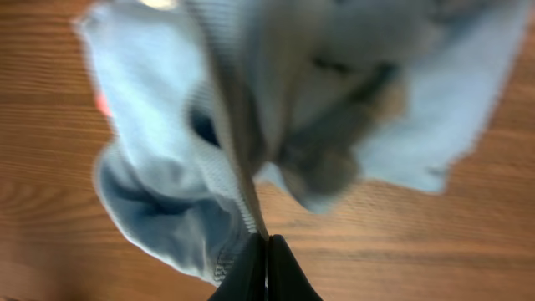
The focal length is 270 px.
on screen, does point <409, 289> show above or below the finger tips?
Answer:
Below.
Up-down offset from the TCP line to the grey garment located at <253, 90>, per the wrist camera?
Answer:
Up by 37 mm.
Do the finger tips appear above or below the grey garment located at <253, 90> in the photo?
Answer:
Below.
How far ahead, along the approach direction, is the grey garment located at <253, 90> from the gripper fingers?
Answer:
Roughly 85 mm.
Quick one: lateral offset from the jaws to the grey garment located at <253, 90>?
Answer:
Left by 7 mm.
